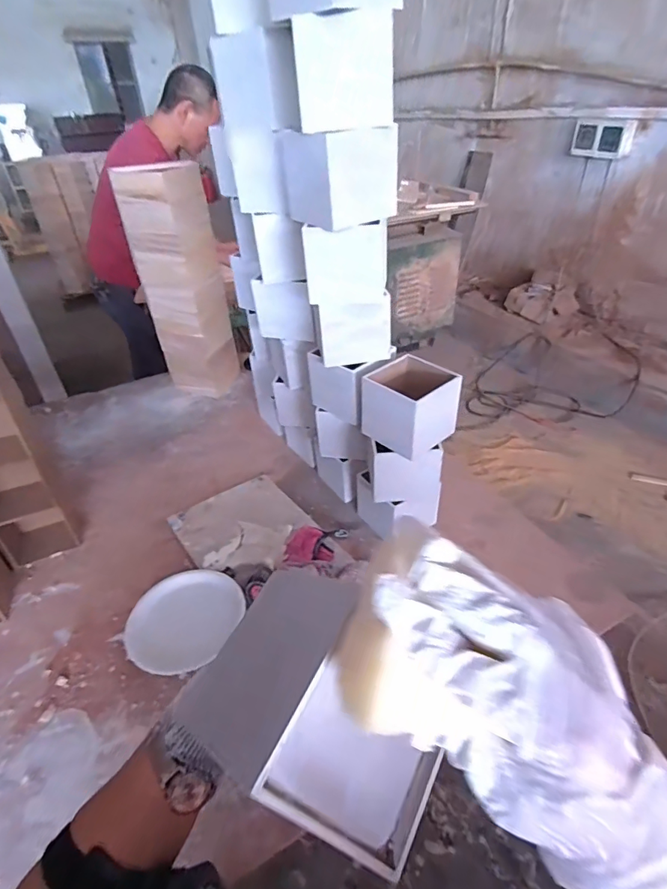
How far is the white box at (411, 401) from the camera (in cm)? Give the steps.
Edges: (410, 354), (410, 460)
True size ≈ 17.4 cm
Size in pixels = 460 − 354 = 106 px
Focal length ≈ 460 px
Depth = focal length × true size / size in pixels = 460 × 17.4 / 106 = 75.5 cm
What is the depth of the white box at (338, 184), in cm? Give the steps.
Edges: (283, 178), (397, 178)
True size ≈ 15.8 cm
Size in pixels = 397 − 283 = 114 px
Depth = focal length × true size / size in pixels = 460 × 15.8 / 114 = 63.8 cm
